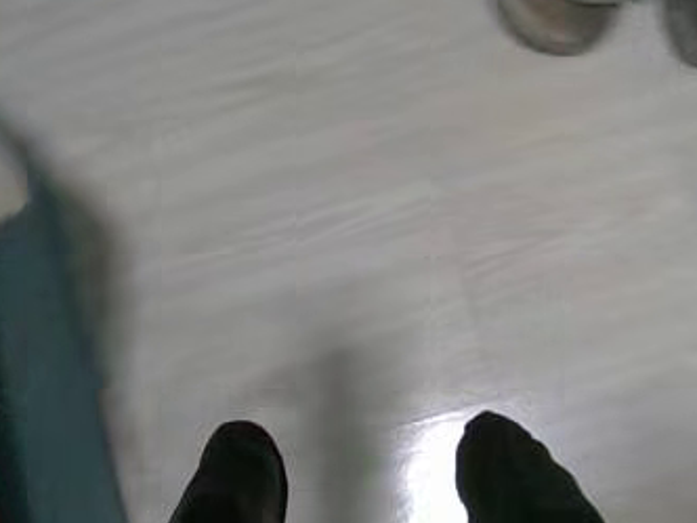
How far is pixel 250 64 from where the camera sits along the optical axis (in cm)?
74.6

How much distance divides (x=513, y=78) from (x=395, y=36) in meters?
0.10

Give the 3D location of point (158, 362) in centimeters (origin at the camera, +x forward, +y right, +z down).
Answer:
(70.9, -16.0, 8.5)

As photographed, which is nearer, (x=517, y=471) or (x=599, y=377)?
(x=517, y=471)

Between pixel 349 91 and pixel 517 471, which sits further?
pixel 349 91

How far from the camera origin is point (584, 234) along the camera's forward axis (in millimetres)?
675

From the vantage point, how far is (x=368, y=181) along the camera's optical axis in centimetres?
70.9

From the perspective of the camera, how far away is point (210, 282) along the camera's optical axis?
713 mm

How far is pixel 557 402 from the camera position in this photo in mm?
653

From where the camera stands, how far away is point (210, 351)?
70.2 centimetres

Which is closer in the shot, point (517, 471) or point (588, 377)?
point (517, 471)

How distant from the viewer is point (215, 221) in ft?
2.37

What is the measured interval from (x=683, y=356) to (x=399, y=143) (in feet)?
0.89

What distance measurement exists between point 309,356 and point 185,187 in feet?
0.59

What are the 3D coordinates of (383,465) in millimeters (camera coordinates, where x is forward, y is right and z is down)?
(663, 27, 160)

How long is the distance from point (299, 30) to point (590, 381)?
37.3cm

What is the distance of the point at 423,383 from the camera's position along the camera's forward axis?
670 mm

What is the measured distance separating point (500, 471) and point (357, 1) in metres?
0.69

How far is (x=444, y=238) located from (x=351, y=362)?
0.12 metres

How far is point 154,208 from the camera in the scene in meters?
0.73

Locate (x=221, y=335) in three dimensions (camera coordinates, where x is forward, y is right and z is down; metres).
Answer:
(0.704, -0.105, 0.061)
